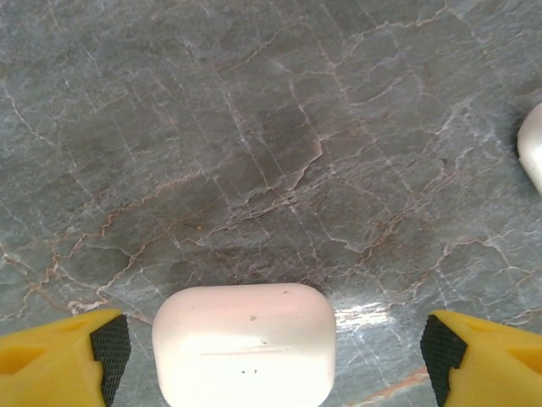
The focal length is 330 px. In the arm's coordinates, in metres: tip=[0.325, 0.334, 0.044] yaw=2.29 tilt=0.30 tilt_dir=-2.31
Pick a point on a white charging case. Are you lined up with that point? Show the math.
White charging case: pixel (244, 343)
Going straight down, the gripper lands at: (276, 311)
Gap right in the picture ≈ -0.010 m
Gap up in the picture ≈ -0.010 m
Picture right, in the arm's axes = (cos(yaw), sin(yaw)) = (cos(2.29), sin(2.29)) = (-0.659, 0.752)
Picture up, in the arm's axes = (-sin(yaw), cos(yaw)) = (-0.752, -0.659)
Move = gap right × picture right + gap up × picture up = -0.010 × (-0.659, 0.752) + (-0.010) × (-0.752, -0.659) = (0.014, -0.001) m
Goal = tip + move = (0.325, 0.334) + (0.014, -0.001) = (0.339, 0.333) m
Distance to move = √(0.014² + (-0.001)²) = 0.014 m
Lined up (within 0.02 m)? 0.014 < 0.02, so yes
